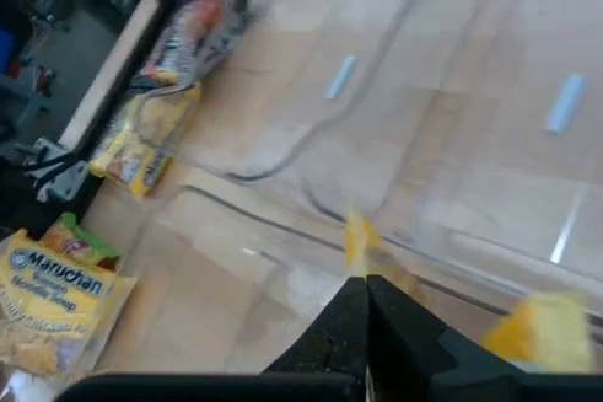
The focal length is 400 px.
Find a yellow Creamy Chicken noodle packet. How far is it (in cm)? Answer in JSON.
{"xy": [28, 312], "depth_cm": 35.9}
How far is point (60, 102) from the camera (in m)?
2.82
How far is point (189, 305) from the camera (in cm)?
33.8
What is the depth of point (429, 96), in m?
0.29
